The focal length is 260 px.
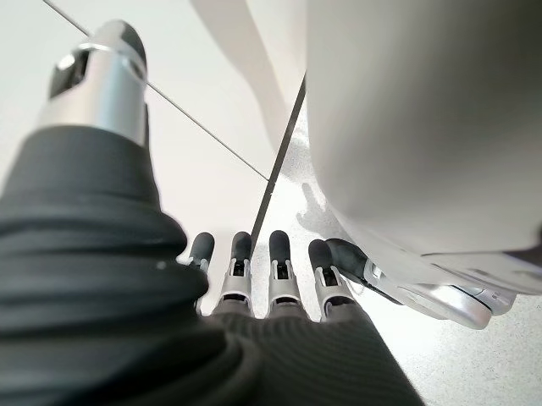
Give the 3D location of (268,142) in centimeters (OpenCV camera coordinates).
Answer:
(3.1, -9.0, 50.5)

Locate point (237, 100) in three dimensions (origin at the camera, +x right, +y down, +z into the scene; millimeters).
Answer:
(-22, -133, 392)

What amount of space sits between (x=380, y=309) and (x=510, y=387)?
0.673 feet

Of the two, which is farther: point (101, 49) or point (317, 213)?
point (317, 213)

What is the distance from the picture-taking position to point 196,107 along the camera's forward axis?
1.066 ft

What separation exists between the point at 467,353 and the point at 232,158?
1.601 ft

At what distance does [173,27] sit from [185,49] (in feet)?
0.078

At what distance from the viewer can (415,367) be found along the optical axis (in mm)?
442

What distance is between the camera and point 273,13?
1.387 ft

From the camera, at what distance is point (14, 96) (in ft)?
0.595

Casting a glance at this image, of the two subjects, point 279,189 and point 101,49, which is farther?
point 279,189

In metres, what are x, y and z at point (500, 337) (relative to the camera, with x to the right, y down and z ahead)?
(0.398, 0.235, 0.430)

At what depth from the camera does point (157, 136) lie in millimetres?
286

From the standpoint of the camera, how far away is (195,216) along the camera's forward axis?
36.7cm

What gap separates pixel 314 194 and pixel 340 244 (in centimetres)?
11.0

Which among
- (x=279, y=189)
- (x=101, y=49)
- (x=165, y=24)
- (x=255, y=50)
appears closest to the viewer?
(x=101, y=49)

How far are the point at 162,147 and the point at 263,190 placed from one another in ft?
0.900

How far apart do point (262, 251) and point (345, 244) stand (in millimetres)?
166

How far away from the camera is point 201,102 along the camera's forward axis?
1.084ft

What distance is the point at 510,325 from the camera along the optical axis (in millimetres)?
431

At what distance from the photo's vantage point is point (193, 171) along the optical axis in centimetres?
34.5

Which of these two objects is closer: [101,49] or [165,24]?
[101,49]

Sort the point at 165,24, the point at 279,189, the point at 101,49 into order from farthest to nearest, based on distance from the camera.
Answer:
the point at 279,189, the point at 165,24, the point at 101,49
